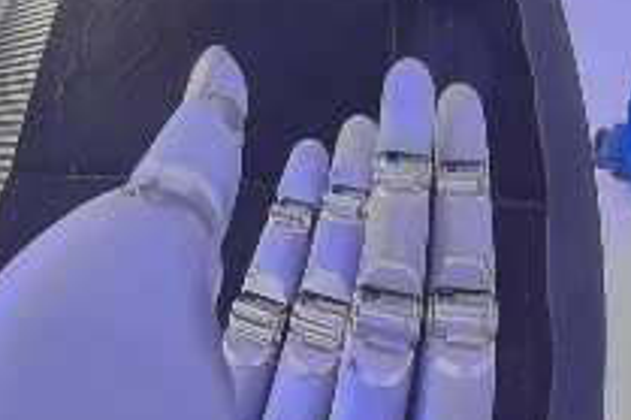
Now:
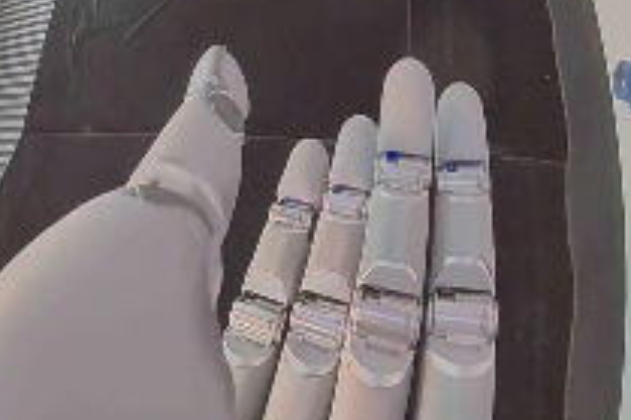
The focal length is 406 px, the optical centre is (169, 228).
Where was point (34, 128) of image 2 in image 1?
[21, 167]
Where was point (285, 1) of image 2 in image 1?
[271, 46]
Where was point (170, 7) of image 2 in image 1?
[158, 51]
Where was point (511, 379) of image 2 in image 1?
out of view
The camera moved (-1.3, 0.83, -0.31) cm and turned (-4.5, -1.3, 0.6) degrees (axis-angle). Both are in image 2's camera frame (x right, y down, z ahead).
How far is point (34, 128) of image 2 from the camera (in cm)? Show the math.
In image 1: (21, 167)
Lens distortion: too large to triangulate
Depth by eye ≈ 119.9 cm
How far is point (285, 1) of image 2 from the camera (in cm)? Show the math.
In image 1: (271, 46)
Lens distortion: too large to triangulate
Depth by eye ≈ 84.0 cm
